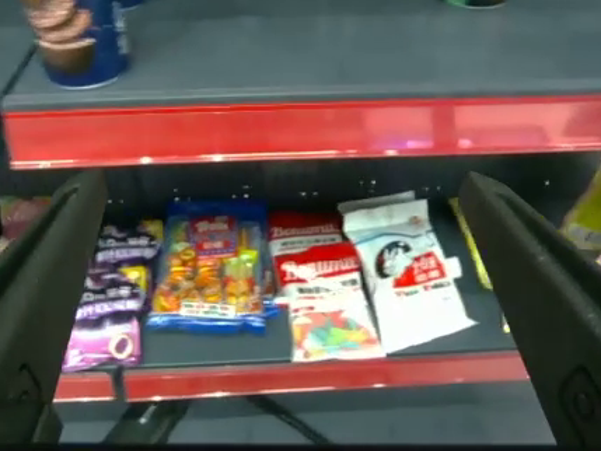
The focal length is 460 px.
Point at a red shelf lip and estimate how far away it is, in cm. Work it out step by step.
Pixel: (453, 126)
Edge pixels: (352, 101), (353, 155)
Size in pixels = sqrt((353 - 352)**2 + (155 - 101)**2) = 54 px
Real size ~ 3.8 cm
Depth = focal length * real size / size in pixels = 460 * 3.8 / 54 = 32.4 cm
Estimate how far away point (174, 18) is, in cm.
42.1
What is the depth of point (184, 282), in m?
0.657
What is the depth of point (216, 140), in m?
0.325
